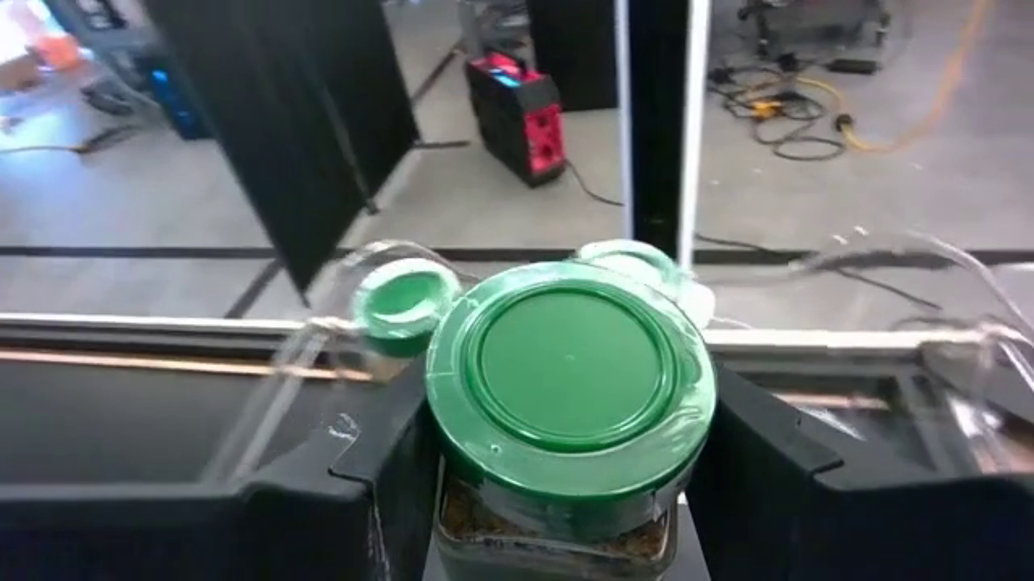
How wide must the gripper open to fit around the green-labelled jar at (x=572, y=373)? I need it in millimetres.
~45mm
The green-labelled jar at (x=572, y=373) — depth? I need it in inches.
~3.2in
